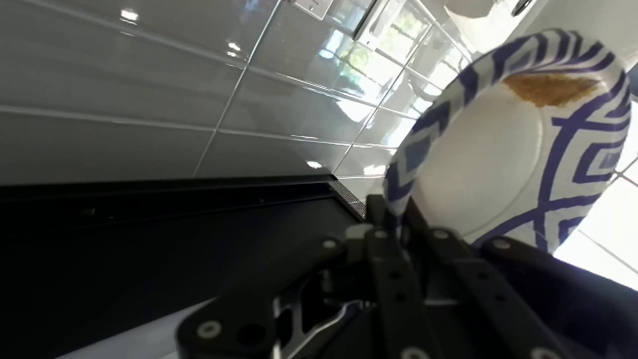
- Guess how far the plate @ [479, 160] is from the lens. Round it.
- about 17 cm
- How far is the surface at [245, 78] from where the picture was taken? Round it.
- about 50 cm
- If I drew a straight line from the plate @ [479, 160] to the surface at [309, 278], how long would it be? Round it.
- about 11 cm
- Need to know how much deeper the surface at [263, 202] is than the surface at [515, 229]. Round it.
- about 47 cm
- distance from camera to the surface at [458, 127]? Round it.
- about 16 cm
